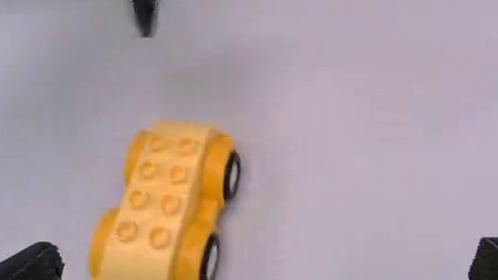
> What lateral offset separates the yellow curved plastic block @ (156, 244) from the gripper's fingertips? (in cm) Use a full sentence.
The left-right offset of the yellow curved plastic block @ (156, 244) with respect to the end effector is 5.0 cm left.
> Would the hand remain short of the yellow curved plastic block @ (156, 244) following a 4 cm forward move along its axis? True or false?
true
